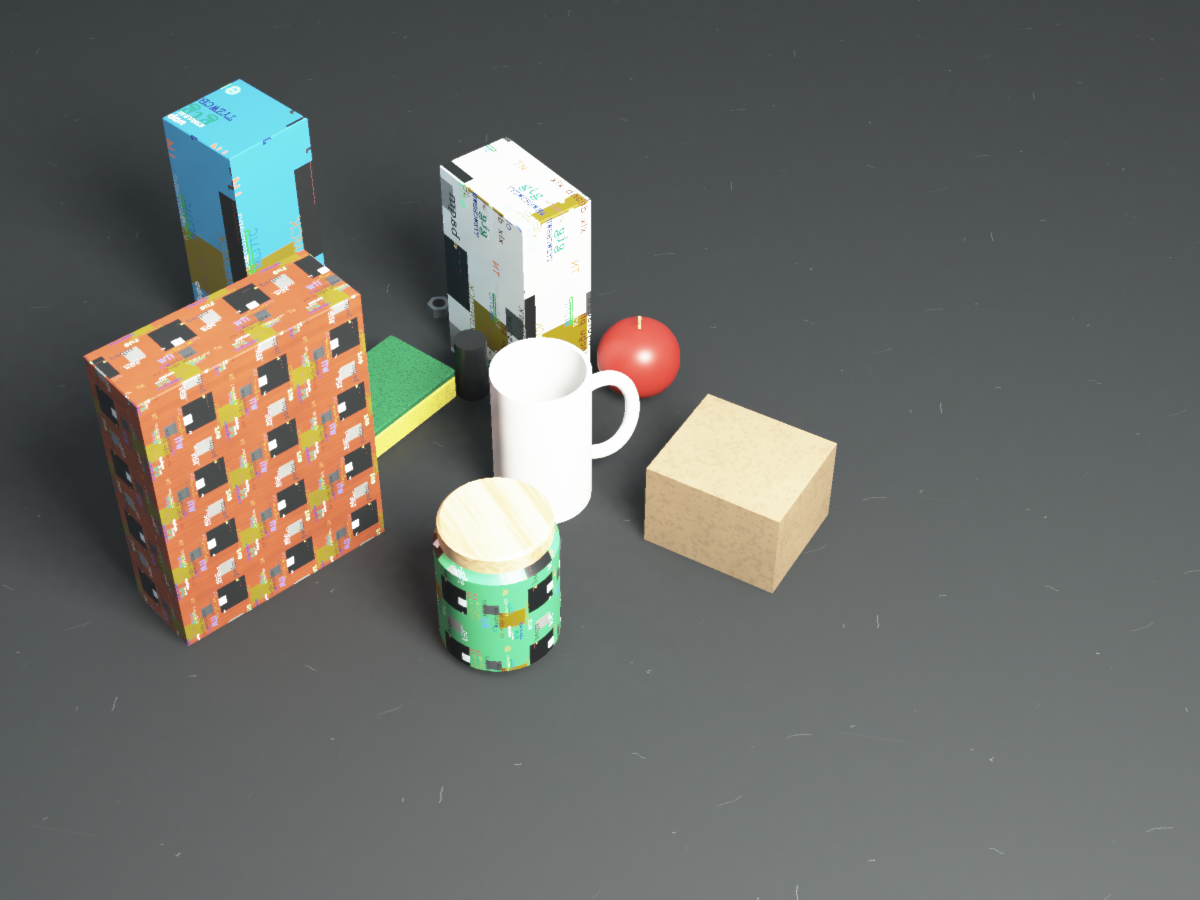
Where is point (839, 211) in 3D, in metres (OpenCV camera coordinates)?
(0.200, -0.199, 1.593)

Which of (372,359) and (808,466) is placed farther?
(372,359)

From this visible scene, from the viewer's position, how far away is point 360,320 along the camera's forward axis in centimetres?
118.7

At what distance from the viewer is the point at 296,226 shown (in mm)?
1382

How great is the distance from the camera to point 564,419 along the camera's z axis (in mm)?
1262

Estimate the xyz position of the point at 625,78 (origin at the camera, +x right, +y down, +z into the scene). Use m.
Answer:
(0.023, -0.339, 1.740)

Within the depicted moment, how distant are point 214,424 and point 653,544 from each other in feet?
1.066

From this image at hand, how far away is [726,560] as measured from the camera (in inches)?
50.47

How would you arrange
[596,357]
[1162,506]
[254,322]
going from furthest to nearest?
[596,357]
[1162,506]
[254,322]

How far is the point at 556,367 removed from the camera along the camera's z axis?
1309mm

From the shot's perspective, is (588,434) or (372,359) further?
(372,359)

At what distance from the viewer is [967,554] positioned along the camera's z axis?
1306 millimetres

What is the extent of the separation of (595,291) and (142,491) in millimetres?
471

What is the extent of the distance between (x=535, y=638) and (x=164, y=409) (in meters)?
0.275

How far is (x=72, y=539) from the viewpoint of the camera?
1311mm

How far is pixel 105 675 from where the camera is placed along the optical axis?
1.224m

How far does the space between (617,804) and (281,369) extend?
0.334 metres

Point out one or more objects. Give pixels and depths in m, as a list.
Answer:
- cylinder (471, 365): 1.393 m
- nut (438, 307): 1.484 m
